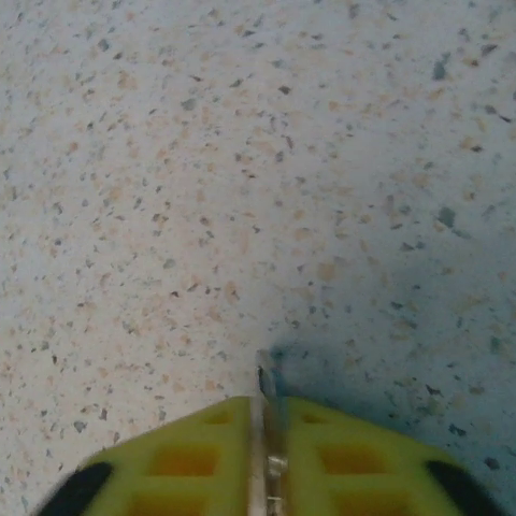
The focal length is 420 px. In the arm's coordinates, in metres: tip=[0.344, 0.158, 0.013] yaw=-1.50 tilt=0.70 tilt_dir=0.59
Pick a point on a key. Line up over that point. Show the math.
Key: pixel (266, 378)
Spot straight below the gripper: (266, 418)
Error right in the image ≈ 0.000 m
Error up in the image ≈ 0.009 m
Image right, in the arm's axes = (cos(yaw), sin(yaw)) = (cos(-1.50), sin(-1.50)) = (0.071, -0.997)
Image up, in the arm's axes = (-sin(yaw), cos(yaw)) = (0.997, 0.071)
Move = error right · image right + error up · image up = 0.000 · (0.071, -0.997) + 0.009 · (0.997, 0.071) = (0.009, 0.001) m
Target = tip + move = (0.344, 0.158) + (0.009, 0.001) = (0.353, 0.159) m
Length of the move = √(0.009² + 0.001²) = 0.009 m
Lined up before the move (within 0.02 m)? 0.009 < 0.02, so yes
